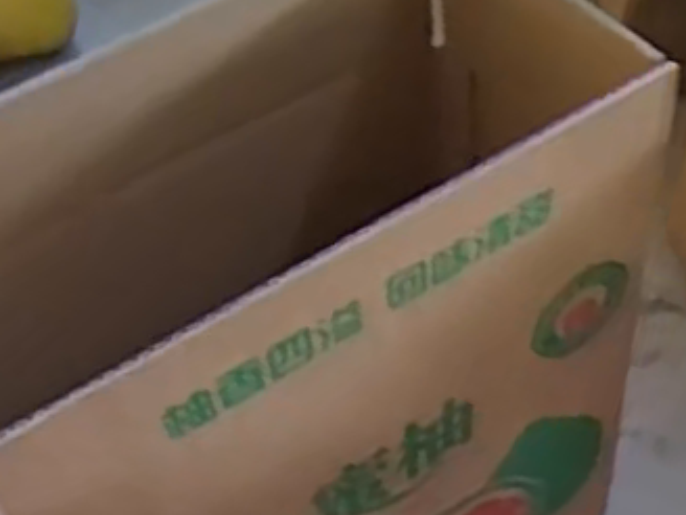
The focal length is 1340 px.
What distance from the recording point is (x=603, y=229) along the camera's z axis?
565 mm

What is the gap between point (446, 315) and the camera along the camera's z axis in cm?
53.5

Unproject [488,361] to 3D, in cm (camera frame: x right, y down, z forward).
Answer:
(6.4, 4.5, 58.0)

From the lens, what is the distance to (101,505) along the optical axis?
476mm

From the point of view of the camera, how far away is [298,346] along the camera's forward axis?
492 mm

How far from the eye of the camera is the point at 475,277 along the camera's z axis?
531 mm

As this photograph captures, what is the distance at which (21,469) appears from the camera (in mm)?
441

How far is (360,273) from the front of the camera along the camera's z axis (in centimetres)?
49.1

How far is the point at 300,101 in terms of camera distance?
63.5cm

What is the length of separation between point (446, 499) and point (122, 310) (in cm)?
17.6

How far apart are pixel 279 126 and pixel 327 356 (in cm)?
16.6

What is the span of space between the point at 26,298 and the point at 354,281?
170 millimetres

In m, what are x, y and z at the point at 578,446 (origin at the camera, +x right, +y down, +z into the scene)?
(0.124, 0.100, 0.691)

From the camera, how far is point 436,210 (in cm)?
49.7

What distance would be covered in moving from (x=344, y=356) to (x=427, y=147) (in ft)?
0.665

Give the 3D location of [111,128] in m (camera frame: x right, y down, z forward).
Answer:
(-0.094, -0.052, 0.571)
